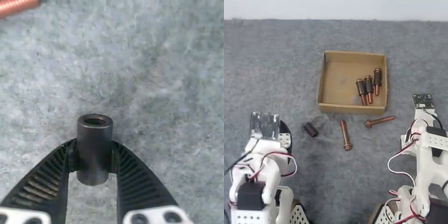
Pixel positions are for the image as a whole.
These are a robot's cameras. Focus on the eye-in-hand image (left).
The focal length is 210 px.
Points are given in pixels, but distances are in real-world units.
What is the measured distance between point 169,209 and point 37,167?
61 mm

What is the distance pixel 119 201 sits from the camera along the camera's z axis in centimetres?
8.5

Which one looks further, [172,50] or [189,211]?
[189,211]

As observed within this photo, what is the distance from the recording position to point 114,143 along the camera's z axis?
0.409ft

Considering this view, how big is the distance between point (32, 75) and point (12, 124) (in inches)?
1.31

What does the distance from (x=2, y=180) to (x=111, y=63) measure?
4.04 inches

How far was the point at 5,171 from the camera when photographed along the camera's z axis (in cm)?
13.5

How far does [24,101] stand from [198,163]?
11.5 cm

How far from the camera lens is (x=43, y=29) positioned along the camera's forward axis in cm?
11.3

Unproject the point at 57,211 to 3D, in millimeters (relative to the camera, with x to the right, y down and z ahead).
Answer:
(-20, 37, 79)

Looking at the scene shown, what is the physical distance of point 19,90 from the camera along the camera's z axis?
12.2 centimetres

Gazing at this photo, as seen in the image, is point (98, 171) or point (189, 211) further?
point (189, 211)

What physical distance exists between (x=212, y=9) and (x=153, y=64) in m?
0.041

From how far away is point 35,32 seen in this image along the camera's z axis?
0.114 m

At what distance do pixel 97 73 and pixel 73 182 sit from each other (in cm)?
7.2

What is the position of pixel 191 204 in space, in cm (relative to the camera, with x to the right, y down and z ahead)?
(5.4, 6.3, 14.6)

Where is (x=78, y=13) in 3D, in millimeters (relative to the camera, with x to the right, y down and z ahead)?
(-18, -52, 112)

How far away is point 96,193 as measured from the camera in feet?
0.459

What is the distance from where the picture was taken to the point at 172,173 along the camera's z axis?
0.455 ft

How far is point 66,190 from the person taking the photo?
0.091 meters

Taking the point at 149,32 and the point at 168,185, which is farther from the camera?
the point at 168,185
